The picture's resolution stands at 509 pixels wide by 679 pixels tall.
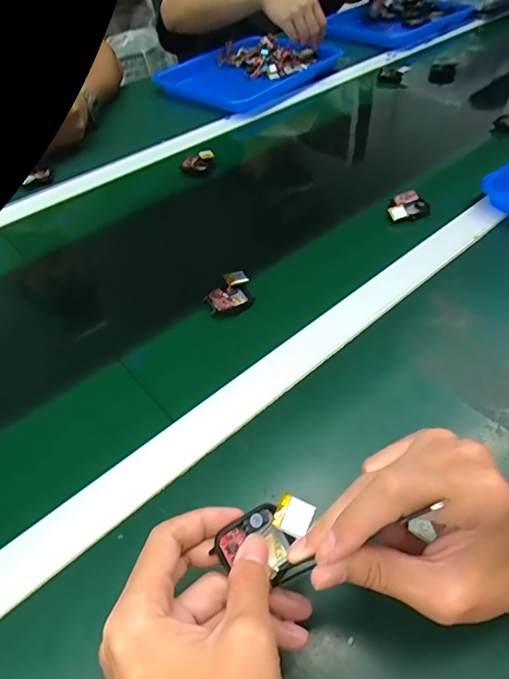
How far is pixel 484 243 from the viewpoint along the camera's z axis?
1.642 ft

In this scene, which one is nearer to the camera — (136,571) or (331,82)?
(136,571)

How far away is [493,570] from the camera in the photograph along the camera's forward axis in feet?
0.695

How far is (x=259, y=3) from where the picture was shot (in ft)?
2.718

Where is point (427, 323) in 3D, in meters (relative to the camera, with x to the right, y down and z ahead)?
(0.172, -0.016, 0.442)

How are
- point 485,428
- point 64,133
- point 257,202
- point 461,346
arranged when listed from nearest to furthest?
point 485,428 < point 461,346 < point 64,133 < point 257,202

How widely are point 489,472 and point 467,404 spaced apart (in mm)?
183

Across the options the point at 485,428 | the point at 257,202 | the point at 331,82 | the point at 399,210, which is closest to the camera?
the point at 485,428

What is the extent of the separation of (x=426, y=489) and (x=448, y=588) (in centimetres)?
5.5

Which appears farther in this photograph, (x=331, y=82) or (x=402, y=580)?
(x=331, y=82)

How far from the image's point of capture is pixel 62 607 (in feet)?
0.931

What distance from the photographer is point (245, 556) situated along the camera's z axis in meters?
0.243

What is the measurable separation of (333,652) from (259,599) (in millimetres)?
92

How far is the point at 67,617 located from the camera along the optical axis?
0.280m

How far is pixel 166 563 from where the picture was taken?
0.222 metres

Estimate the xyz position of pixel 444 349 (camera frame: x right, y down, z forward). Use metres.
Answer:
(0.179, 0.010, 0.419)

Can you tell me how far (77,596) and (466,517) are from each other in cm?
24.3

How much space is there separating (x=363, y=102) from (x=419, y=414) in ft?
5.566

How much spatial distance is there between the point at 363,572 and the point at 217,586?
0.272 feet

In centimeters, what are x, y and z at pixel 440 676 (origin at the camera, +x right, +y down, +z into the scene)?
(10.7, 19.4, 25.7)

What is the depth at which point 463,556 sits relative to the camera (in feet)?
0.701

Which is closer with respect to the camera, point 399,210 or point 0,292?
point 399,210

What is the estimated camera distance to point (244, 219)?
5.624 ft
